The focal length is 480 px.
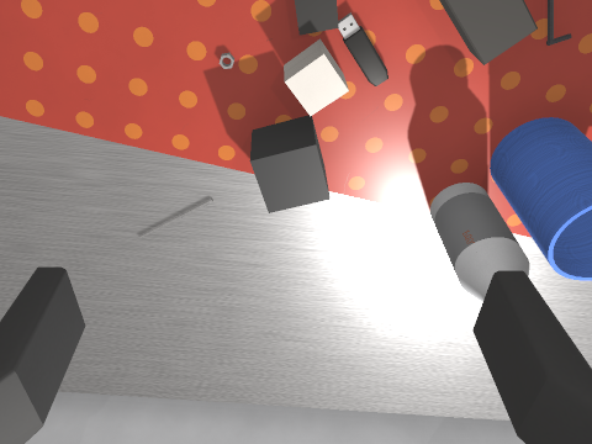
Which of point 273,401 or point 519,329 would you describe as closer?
point 519,329

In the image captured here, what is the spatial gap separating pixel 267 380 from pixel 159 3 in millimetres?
437

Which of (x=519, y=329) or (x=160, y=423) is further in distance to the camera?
(x=160, y=423)

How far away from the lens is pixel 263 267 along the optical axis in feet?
1.544

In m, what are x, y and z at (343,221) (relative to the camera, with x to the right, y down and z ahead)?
(0.043, -0.001, 0.440)

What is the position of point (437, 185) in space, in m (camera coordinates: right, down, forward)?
(0.120, -0.031, 0.419)

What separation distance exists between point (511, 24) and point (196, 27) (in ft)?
0.667

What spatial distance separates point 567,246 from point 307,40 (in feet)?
0.792

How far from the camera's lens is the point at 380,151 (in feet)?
1.300

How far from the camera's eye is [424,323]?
1.740ft

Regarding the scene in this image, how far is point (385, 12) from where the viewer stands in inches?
13.01

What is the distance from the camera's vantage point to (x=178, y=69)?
346 millimetres

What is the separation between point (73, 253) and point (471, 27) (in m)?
0.384

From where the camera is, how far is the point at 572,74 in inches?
14.35

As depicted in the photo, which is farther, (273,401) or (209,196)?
(273,401)

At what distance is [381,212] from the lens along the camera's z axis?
1.428 feet

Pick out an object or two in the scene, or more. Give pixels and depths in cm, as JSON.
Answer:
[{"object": "hex key", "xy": [550, 26], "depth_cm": 33.9}, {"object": "mug", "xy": [574, 184], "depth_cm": 32.2}, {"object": "plug", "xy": [363, 51], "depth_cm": 33.7}, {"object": "cube", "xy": [315, 78], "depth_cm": 32.3}, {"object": "nut", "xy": [227, 56], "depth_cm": 33.7}, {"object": "bottle", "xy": [475, 237], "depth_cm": 36.7}]

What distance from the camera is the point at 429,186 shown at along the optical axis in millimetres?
420
